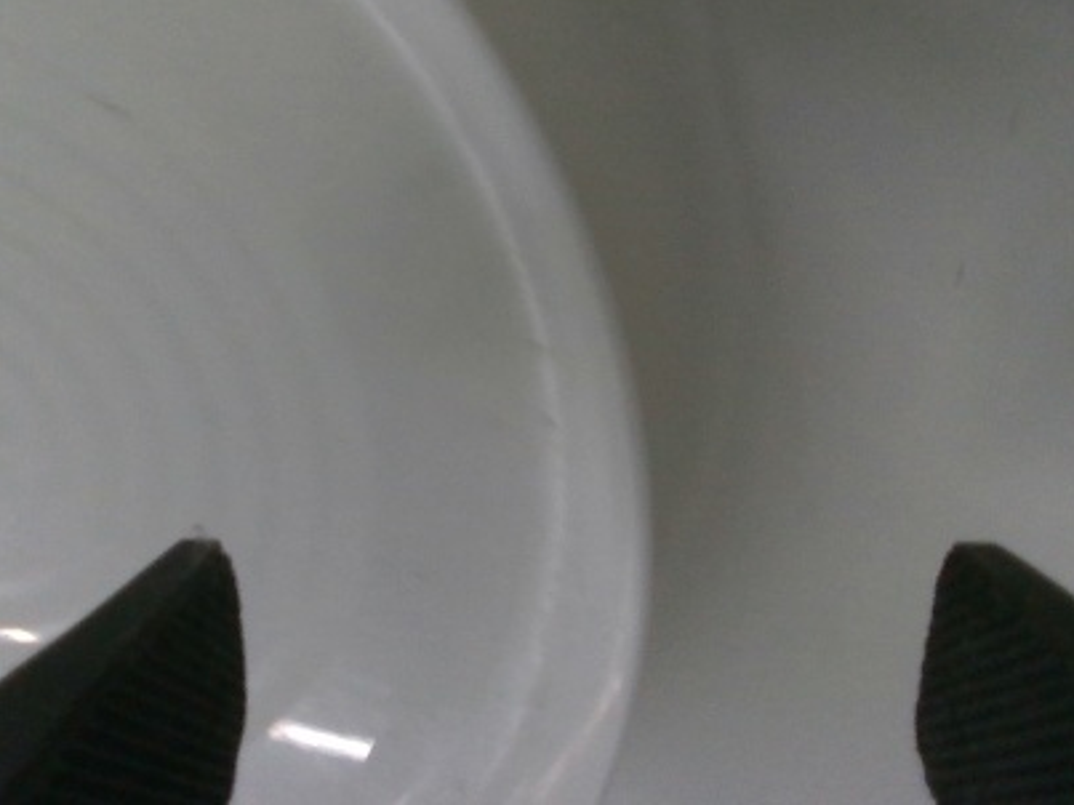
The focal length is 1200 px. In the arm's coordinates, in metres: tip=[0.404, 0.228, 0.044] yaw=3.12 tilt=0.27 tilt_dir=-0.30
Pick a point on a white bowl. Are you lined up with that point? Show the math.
White bowl: at (126, 267)
Spot straight below the gripper: (626, 520)
Gap right in the picture ≈ -0.061 m
Gap up in the picture ≈ 0.029 m
Picture right, in the arm's axes = (cos(yaw), sin(yaw)) = (cos(3.12), sin(3.12)) = (-1.000, 0.022)
Picture up, in the arm's axes = (-sin(yaw), cos(yaw)) = (-0.022, -1.000)
Move = gap right × picture right + gap up × picture up = -0.061 × (-1.000, 0.022) + 0.029 × (-0.022, -1.000) = (0.060, -0.030) m
New position = tip + move = (0.404, 0.228) + (0.060, -0.030) = (0.464, 0.198) m
Distance to move = √(0.060² + (-0.030)²) = 0.067 m
Lined up (within 0.02 m)? 0.067 ≥ 0.02, so no
